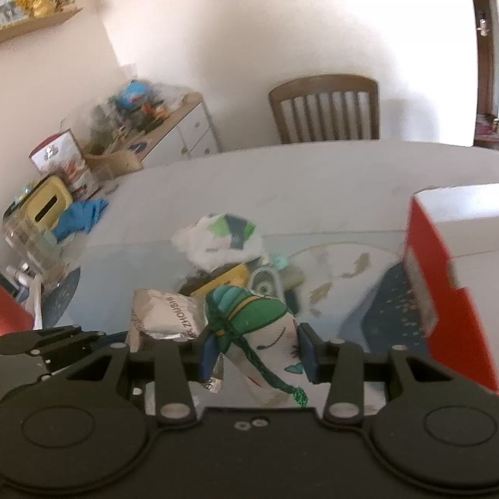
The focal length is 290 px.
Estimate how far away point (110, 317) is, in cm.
39.7
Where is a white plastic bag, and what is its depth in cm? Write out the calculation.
Pixel: (220, 240)
Opposite edges: (210, 215), (224, 264)
Span in the image = √((224 - 210)² + (264 - 215)²) = 51 px
Real span ≈ 6.5 cm
Depth = focal length · real span / span in the image = 290 · 6.5 / 51 = 37.0 cm
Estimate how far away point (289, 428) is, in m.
0.052
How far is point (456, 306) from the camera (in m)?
0.190
